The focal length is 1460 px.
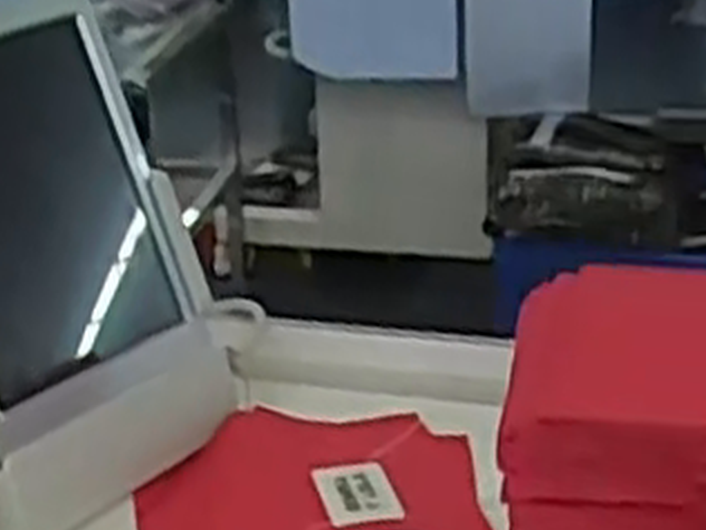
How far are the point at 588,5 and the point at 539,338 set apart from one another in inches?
75.14

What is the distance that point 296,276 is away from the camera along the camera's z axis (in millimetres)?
2757

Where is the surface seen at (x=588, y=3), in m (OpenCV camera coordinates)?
(0.397, -0.443, 2.500)

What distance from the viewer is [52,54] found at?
0.681 meters

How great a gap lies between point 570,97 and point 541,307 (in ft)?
6.894

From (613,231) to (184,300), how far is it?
1.856m

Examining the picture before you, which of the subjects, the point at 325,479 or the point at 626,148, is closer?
the point at 325,479

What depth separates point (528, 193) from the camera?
7.633 feet

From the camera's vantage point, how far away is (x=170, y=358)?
2.369ft

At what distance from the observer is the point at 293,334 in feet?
2.680

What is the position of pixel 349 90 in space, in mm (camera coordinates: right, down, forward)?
(-6, -294, 2464)

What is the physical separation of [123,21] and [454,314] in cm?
94.1

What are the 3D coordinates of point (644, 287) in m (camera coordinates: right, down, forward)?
(0.128, 0.010, 0.661)

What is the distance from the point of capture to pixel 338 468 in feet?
2.369

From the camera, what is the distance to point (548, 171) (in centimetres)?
235.1

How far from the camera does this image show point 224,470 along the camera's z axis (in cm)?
70.7

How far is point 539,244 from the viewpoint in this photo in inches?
97.26

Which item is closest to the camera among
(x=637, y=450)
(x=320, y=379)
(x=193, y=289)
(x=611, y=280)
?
(x=637, y=450)

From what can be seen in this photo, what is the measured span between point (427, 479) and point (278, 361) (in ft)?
0.459

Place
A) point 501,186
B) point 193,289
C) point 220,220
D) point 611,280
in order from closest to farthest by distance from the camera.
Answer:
point 611,280 → point 193,289 → point 501,186 → point 220,220

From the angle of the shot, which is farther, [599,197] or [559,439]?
[599,197]

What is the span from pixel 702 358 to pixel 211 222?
2.056 m

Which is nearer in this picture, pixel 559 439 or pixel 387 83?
pixel 559 439
